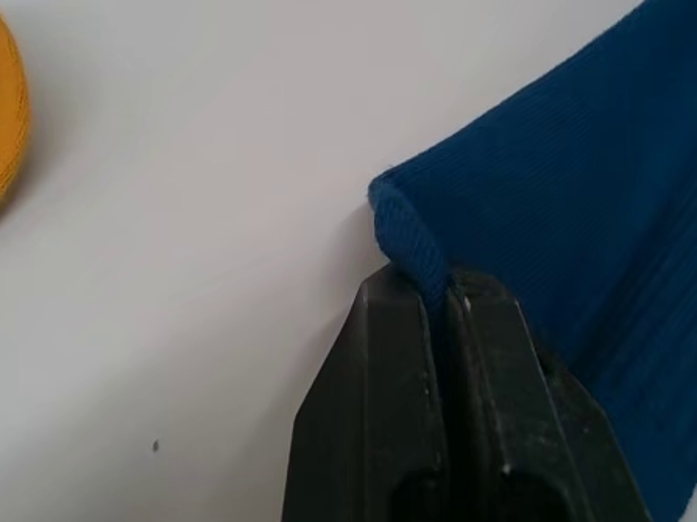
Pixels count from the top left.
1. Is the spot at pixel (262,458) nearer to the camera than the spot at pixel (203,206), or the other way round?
The spot at pixel (262,458) sits closer.
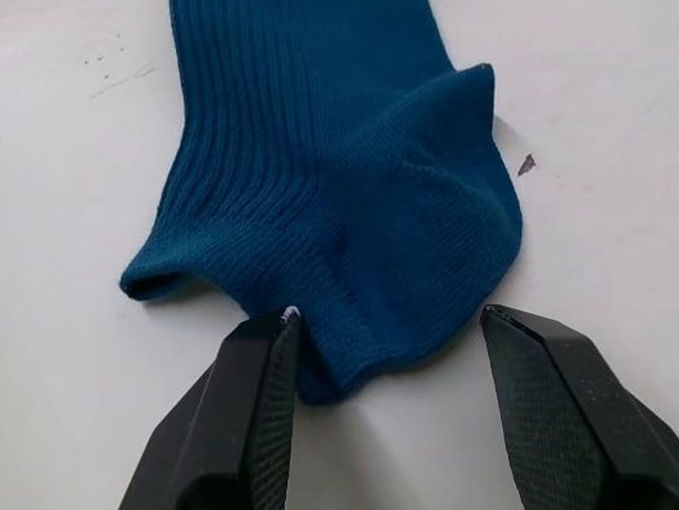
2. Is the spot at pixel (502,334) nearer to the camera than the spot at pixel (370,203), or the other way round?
The spot at pixel (502,334) sits closer.
